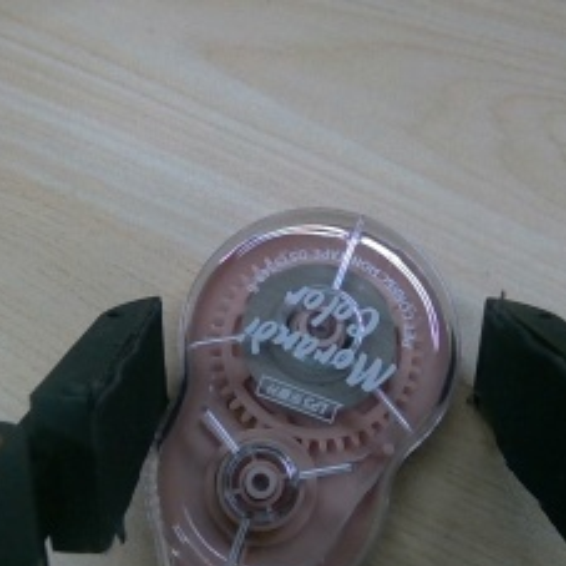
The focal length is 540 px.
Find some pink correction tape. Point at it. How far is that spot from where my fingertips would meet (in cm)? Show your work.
Where the fingertips would meet: pixel (316, 330), depth ≈ 11.2 cm
Pink correction tape: pixel (320, 350), depth ≈ 8.8 cm
Forward = object depth - fingertip depth = 8.8 - 11.2 = -2.4 cm
Right of the fingertips ≈ -0.1 cm
Down from the fingertips ≈ 0.2 cm
Distance = √(forward² + right² + down²) = √((-2.4)² + (-0.1)² + 0.2²) = 2.4 cm
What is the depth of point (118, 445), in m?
0.069
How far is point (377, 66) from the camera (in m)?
0.140
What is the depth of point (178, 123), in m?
0.134
